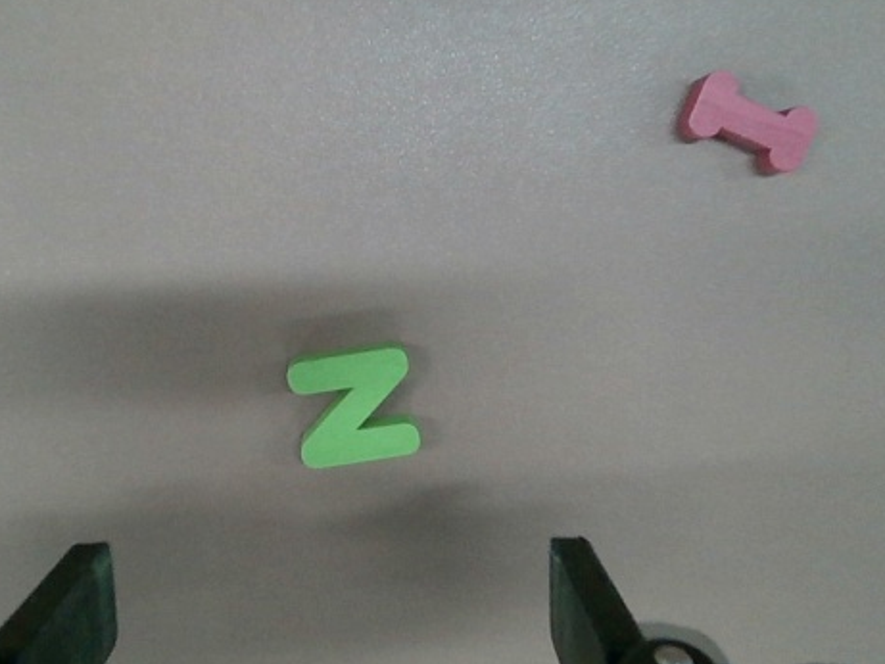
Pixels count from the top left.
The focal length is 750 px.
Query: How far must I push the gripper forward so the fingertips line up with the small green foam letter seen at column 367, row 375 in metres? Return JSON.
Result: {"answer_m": 0.031}
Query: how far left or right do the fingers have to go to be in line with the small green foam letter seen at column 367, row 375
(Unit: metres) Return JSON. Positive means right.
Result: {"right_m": 0.007}
